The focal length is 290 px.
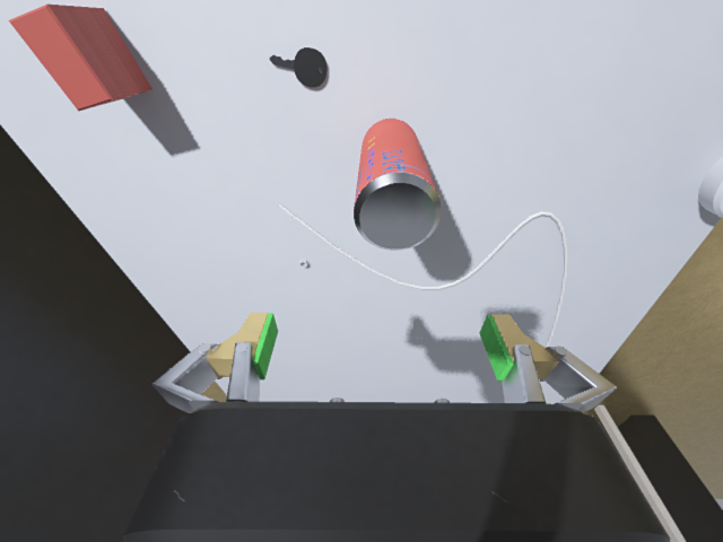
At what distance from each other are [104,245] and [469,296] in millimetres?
482

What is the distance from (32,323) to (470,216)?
0.60 meters

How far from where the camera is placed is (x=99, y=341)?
1.624 ft

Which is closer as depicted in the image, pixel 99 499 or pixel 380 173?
pixel 380 173

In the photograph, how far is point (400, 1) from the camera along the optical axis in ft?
0.68

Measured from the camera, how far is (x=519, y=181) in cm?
29.0

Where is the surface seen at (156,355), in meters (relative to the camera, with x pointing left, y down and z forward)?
(0.436, 0.179, 0.610)

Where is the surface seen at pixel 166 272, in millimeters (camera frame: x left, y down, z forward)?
(265, 2, 391)

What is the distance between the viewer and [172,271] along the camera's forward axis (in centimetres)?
38.9

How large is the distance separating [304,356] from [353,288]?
19.1 cm

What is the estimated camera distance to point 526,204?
30.6cm

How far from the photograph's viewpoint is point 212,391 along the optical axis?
2.13 meters

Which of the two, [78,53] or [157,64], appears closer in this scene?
[78,53]

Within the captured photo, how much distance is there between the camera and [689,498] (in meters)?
1.73

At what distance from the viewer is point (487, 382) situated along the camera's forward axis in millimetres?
538

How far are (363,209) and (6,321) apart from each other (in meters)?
0.52

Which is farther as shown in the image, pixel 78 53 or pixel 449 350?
pixel 449 350
